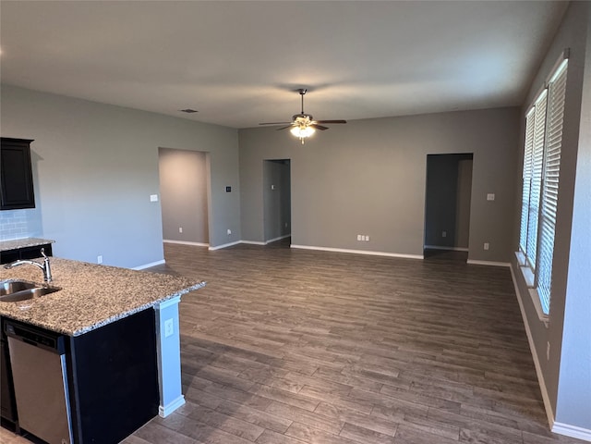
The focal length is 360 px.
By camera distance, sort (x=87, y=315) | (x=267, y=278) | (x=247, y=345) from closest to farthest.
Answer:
(x=87, y=315), (x=247, y=345), (x=267, y=278)

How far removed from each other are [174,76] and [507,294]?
508cm

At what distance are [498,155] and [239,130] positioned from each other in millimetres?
5484

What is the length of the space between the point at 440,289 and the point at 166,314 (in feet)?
13.4

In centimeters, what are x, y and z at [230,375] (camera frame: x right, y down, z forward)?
(-54, 126, 298)

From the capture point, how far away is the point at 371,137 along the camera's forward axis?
23.7 ft

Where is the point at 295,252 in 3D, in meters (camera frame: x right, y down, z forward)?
(0.01, 0.65, 7.89)

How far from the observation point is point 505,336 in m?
3.64

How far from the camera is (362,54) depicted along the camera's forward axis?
3.40 m

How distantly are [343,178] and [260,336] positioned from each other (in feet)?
15.2

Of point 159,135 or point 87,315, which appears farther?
point 159,135

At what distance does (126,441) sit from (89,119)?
469 centimetres

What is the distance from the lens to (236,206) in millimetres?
8758

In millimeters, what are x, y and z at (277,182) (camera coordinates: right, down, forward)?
(-454, -990, 9125)

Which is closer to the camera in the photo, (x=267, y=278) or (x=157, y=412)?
(x=157, y=412)

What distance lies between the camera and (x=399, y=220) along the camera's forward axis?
721cm

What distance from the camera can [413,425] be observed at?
2365 millimetres

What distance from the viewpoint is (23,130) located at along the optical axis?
15.0ft

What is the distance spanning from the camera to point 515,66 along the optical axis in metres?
3.83

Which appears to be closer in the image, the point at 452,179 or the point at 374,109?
the point at 374,109

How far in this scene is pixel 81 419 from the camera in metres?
1.99

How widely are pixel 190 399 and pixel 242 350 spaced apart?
0.79 meters

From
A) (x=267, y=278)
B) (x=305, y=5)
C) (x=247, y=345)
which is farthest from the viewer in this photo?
(x=267, y=278)
